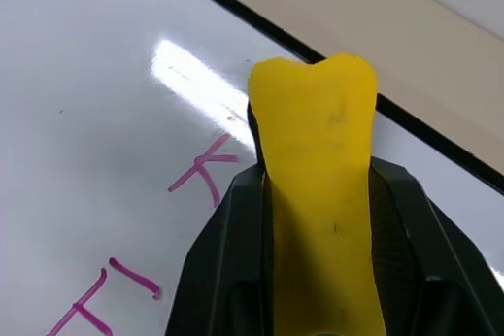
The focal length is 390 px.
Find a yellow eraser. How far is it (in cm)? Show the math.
Position in the image: (318, 199)
Endpoints: (311, 65), (321, 333)
Size in the image = sqrt((321 - 311)^2 + (333 - 65)^2) = 268 px
Real size ≈ 6.5 cm
Distance from the camera = focal length * real size / size in the image = 390 * 6.5 / 268 = 9.5 cm
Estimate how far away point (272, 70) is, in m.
0.096
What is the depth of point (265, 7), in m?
0.139
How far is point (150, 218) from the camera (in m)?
0.126
